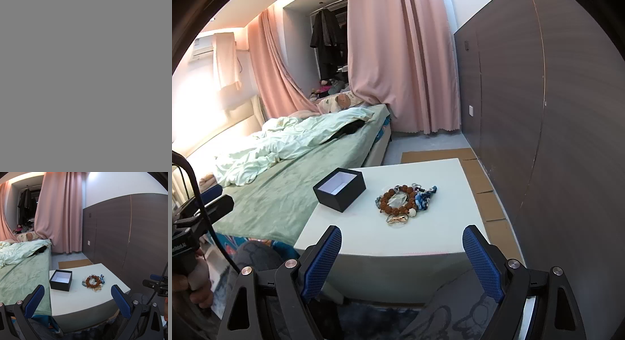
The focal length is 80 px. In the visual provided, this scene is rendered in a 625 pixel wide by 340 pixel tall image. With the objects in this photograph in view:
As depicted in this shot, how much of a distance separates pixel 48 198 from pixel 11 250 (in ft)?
4.332

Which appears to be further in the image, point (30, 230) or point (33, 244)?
point (30, 230)

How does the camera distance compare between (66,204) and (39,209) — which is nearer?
(39,209)

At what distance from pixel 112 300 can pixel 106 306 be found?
0.049 metres

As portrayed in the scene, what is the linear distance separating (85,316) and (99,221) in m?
1.299

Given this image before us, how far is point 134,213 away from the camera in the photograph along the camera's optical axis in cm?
60.0

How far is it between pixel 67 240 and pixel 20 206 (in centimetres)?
170.3

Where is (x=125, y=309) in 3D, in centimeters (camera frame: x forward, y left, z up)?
(6.4, -4.7, -5.7)

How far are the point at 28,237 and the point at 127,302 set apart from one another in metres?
2.083

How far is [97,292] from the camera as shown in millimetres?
382

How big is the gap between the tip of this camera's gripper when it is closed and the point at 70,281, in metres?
0.310

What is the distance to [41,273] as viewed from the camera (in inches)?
19.69

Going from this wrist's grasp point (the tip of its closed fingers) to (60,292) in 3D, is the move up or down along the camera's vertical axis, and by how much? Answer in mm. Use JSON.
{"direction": "down", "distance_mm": 142}

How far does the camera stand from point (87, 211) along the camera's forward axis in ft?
5.220

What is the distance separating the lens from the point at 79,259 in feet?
5.893

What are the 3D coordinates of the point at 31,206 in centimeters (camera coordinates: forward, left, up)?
(162.7, 150.6, 154.2)

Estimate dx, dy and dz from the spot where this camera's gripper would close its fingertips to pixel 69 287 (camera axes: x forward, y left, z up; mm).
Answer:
(269, 65, -121)

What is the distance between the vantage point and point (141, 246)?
613 millimetres

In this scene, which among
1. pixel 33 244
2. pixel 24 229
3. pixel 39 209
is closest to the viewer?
pixel 33 244

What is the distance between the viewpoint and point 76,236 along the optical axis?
6.246ft

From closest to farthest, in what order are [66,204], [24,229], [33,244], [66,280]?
[66,280] → [33,244] → [66,204] → [24,229]

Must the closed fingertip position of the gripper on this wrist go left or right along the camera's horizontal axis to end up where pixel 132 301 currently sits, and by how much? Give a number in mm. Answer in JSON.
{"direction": "right", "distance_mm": 66}

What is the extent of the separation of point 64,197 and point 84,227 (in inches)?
35.12

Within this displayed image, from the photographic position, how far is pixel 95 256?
1510mm

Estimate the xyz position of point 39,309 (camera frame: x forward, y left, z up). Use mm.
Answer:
(246, 191, -230)

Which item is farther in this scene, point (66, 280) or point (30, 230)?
point (30, 230)

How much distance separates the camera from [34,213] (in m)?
1.910
